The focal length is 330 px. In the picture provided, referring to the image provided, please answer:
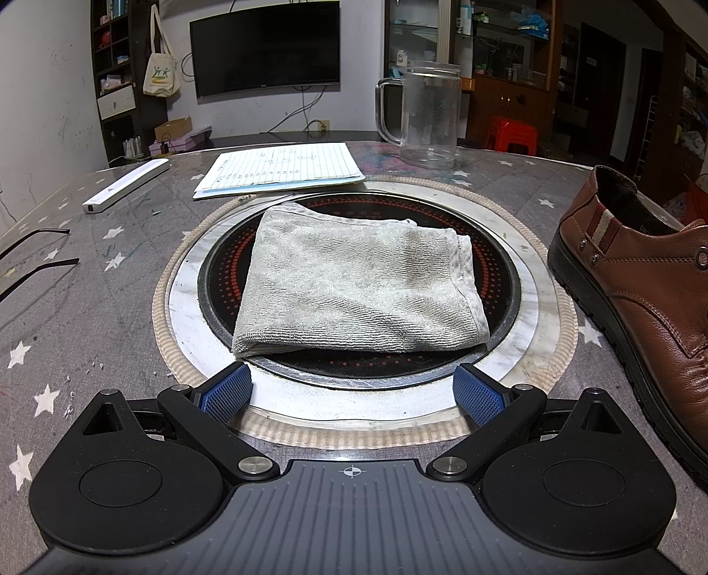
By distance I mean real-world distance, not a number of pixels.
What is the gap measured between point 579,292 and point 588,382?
6.9 centimetres

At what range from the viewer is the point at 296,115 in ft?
6.47

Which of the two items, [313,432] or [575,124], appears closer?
[313,432]

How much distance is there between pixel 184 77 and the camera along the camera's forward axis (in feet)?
5.59

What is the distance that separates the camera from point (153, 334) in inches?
6.53

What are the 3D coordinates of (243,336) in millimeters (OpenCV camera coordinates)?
(-54, 21, 157)

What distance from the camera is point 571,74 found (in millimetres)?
2605

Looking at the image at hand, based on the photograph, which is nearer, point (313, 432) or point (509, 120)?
point (313, 432)

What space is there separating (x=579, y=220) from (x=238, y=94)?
7.571 ft

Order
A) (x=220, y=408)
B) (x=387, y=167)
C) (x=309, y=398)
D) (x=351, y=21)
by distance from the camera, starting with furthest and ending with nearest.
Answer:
(x=351, y=21) → (x=387, y=167) → (x=309, y=398) → (x=220, y=408)

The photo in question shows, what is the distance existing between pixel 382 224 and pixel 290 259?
0.07 m

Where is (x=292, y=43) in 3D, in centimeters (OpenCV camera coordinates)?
(-37.8, -158.2, 161.2)

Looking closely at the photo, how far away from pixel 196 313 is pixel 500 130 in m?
2.25

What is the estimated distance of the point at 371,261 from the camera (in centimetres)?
20.3

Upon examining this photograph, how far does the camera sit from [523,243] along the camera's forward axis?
248 mm

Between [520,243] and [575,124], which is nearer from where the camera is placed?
[520,243]

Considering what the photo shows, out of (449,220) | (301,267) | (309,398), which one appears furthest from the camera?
(449,220)

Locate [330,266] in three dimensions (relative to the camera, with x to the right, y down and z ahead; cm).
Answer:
(-1.4, -1.7, 20.4)

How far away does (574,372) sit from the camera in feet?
0.47

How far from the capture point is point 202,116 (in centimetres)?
192.3

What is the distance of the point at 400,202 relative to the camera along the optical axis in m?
0.30

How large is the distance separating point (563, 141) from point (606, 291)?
161.98 inches

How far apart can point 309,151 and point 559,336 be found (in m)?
0.38
